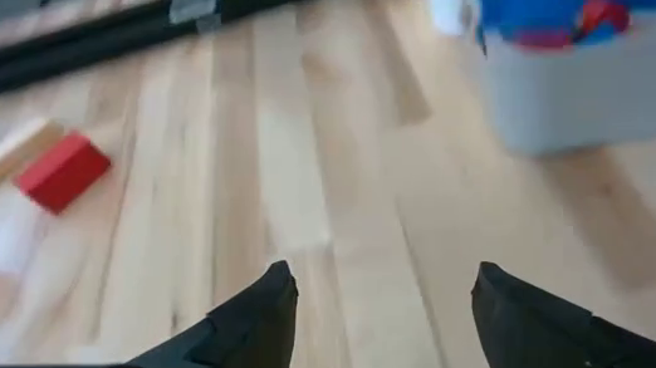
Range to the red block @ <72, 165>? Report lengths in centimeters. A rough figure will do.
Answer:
31 centimeters
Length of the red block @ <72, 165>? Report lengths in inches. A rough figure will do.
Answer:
2 inches
